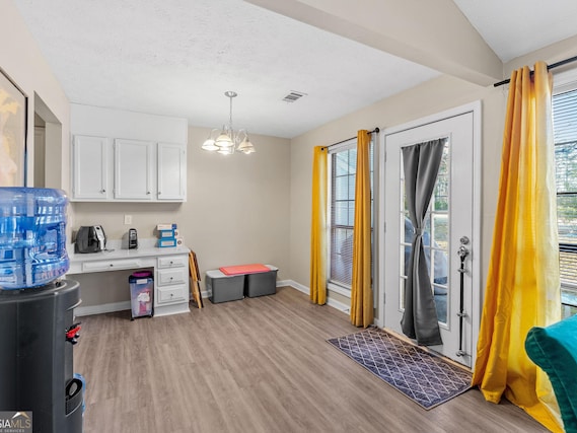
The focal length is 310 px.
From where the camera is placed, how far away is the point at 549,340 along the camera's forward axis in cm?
88

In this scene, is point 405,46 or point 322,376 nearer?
point 405,46

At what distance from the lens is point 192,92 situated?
128 inches

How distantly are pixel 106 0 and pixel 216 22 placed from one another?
0.63 m

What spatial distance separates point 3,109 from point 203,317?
2935 millimetres

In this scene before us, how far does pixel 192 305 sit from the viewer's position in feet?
14.1

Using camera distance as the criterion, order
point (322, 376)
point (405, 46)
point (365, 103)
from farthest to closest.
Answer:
point (365, 103) > point (322, 376) > point (405, 46)

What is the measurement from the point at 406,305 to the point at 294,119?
2.74 meters

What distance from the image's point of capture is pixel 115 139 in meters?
3.83

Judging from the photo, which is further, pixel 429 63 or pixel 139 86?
pixel 139 86

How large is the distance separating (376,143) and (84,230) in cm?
363

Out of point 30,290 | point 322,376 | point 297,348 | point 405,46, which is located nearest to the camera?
point 30,290

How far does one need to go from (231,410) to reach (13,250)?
5.37 ft

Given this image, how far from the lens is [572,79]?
2.00 m

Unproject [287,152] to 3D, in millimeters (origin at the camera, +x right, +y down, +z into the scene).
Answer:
(-12, -1121, 5383)

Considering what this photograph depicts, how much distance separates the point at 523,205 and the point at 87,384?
347cm

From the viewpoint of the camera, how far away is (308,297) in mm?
4708

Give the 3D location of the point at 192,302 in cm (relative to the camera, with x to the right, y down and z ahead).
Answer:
(-137, 123, 441)

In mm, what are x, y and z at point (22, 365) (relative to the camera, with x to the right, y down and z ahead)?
(-900, 505, 1053)

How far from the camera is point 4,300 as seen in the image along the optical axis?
41.1 inches

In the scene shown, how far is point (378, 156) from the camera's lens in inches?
137

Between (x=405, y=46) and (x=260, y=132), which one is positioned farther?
(x=260, y=132)

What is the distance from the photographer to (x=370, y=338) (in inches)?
127
